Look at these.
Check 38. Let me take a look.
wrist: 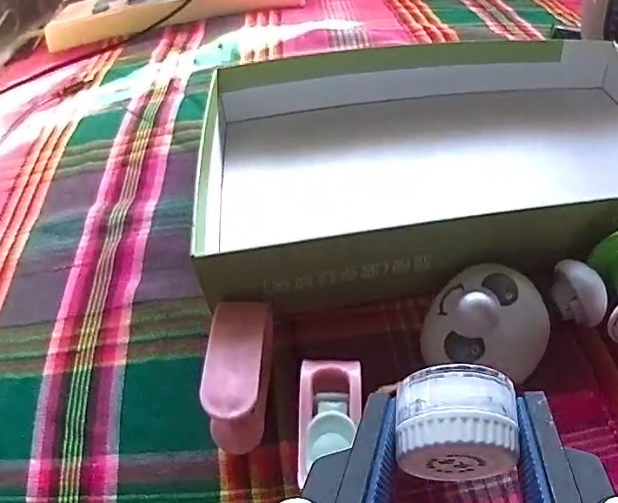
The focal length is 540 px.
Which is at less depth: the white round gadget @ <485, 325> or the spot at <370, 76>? The white round gadget @ <485, 325>
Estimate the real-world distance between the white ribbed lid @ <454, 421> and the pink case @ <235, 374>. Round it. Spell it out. Eight centimetres
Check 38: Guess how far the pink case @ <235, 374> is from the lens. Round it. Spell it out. Sixteen centimetres
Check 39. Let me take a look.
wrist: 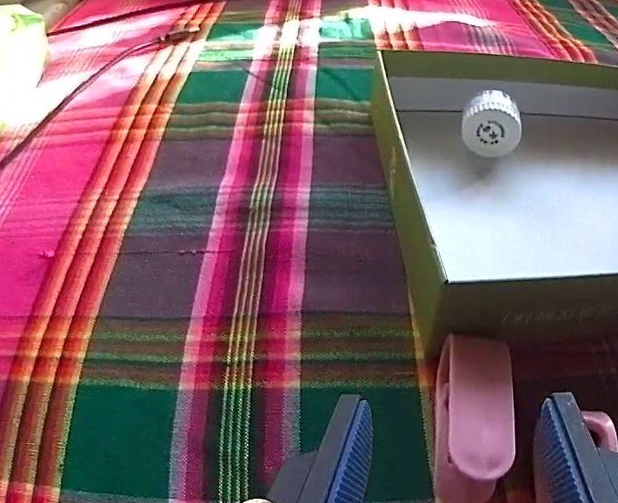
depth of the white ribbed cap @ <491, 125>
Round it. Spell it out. Twenty-two centimetres
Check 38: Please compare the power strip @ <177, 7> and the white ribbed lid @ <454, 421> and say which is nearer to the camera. The white ribbed lid
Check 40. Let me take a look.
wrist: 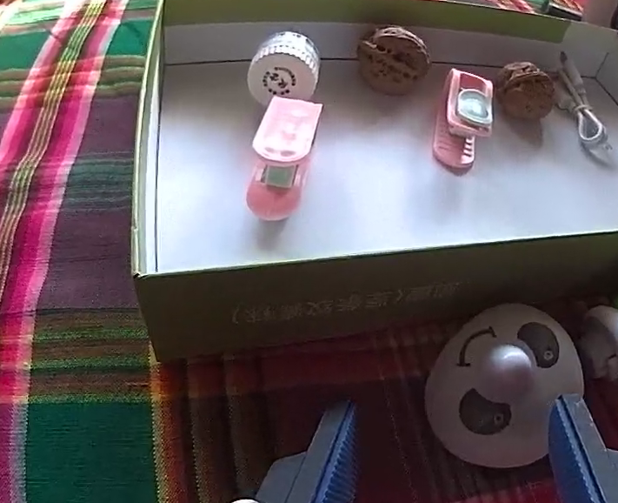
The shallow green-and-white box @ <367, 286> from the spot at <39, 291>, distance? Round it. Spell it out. Ten centimetres
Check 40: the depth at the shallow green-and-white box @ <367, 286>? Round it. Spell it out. Thirteen centimetres
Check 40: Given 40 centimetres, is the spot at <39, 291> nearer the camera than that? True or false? True
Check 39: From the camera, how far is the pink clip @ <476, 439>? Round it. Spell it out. Twelve centimetres
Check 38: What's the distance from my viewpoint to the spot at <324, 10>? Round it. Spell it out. Forty-three centimetres
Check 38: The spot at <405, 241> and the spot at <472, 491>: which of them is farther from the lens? The spot at <405, 241>
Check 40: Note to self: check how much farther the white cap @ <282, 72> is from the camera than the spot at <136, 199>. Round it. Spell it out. Seven centimetres
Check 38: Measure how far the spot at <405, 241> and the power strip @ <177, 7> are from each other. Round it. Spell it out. Thirty-seven centimetres
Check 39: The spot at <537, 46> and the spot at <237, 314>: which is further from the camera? The spot at <537, 46>
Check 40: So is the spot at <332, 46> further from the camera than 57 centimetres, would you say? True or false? False
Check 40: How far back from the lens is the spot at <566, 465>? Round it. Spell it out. Nine centimetres
